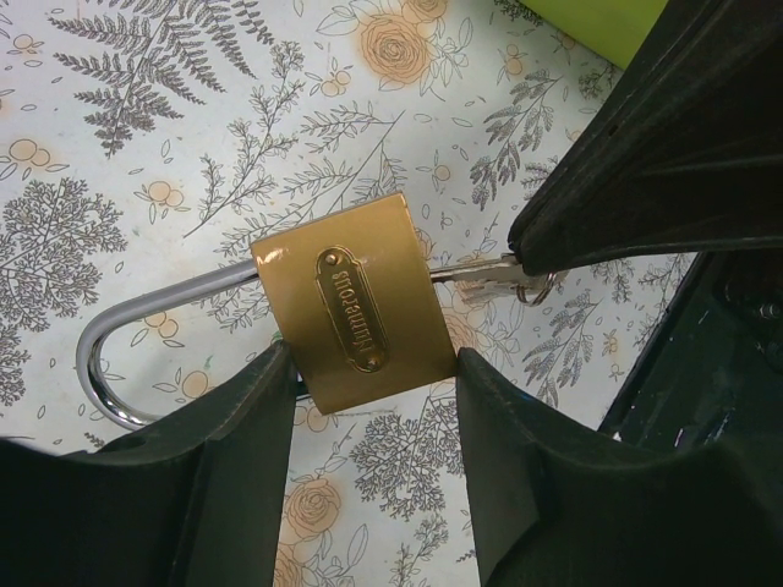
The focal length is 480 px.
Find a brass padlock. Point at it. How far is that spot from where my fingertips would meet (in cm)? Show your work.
Where the fingertips would meet: at (377, 356), depth ≈ 14.9 cm
Brass padlock: at (346, 281), depth ≈ 13.2 cm
Ahead = object depth − fingertip depth = 13.2 − 14.9 = -1.7 cm
Right of the fingertips ≈ -0.8 cm
Down from the fingertips ≈ -2.2 cm
Distance = √(ahead² + right² + down²) = √((-1.7)² + (-0.8)² + (-2.2)²) = 2.9 cm
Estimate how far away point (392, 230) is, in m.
0.130
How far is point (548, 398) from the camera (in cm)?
27.7
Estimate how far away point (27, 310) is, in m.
0.210
